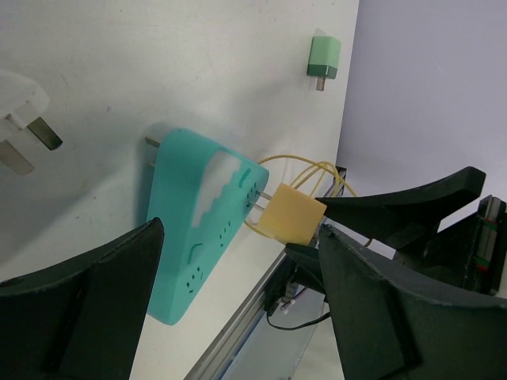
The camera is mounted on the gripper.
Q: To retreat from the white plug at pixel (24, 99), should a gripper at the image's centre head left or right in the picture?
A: right
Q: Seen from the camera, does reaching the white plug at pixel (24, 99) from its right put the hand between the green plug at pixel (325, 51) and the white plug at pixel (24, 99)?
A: yes
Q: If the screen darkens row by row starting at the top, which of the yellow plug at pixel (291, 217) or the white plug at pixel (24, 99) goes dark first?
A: the white plug
